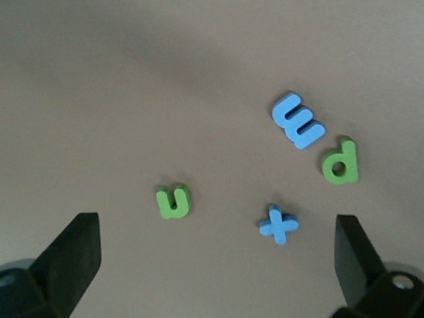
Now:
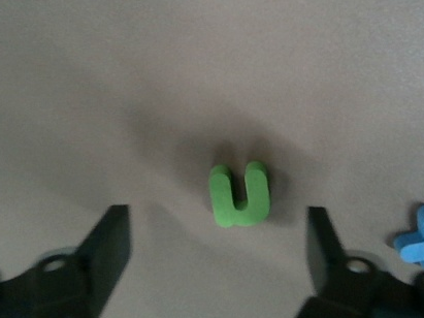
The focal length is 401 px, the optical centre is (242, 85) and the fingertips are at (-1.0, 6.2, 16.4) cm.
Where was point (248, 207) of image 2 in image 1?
[177, 208]
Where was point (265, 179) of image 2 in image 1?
[184, 193]
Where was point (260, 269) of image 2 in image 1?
[188, 241]
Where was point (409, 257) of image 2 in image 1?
[264, 232]
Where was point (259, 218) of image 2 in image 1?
[184, 213]
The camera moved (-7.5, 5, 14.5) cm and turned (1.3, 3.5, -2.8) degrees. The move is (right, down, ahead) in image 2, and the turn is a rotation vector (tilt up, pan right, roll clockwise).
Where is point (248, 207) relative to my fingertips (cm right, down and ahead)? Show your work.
Same point in image 1: (177, 208)
Lens distortion: small
Without the rotation = (177, 208) rotated by (-1.3, -3.5, 2.8) degrees = (145, 216)
Disparity in x = 145 - 248 = -103 px
Pixels from centre = 145 - 242 = -97 px
Depth = (focal length * move right - pixels from centre * move ahead) / disparity = (401 * (-7.5) - (-97) * 14.5) / (-103) = (-3007.5 - (-1406.5)) / (-103) = -1601 / (-103) = 15.5 cm
Right of the camera = (x - centre x) * depth / focal length = (248 - 242) * 15.5 / 401 = 0.2 cm
Down from the camera = (y - centre y) * depth / focal length = (207 - 85) * 15.5 / 401 = 4.7 cm
From the fingertips = (right, down, depth) - fingertips = (0.2, 4.7, 15.5) - (-1.0, 6.2, 16.4) = (1.2, -1.5, -0.9) cm
Would closing now pinch that exact spot? maybe
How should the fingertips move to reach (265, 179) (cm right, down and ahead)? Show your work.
Same point in image 1: (184, 193)
Lens distortion: small
Without the rotation = (184, 193) rotated by (-1.3, -3.5, 2.8) degrees = (153, 200)
Disparity in x = 153 - 265 = -112 px
Pixels from centre = 153 - 242 = -89 px
Depth = (focal length * move right - pixels from centre * move ahead) / disparity = (401 * (-7.5) - (-89) * 14.5) / (-112) = (-3007.5 - (-1290.5)) / (-112) = -1717 / (-112) = 15.3 cm
Right of the camera = (x - centre x) * depth / focal length = (265 - 242) * 15.3 / 401 = 0.9 cm
Down from the camera = (y - centre y) * depth / focal length = (179 - 85) * 15.3 / 401 = 3.6 cm
From the fingertips = (right, down, depth) - fingertips = (0.9, 3.6, 15.3) - (-1.0, 6.2, 16.4) = (1.9, -2.6, -1.1) cm
Would closing now pinch that exact spot? no
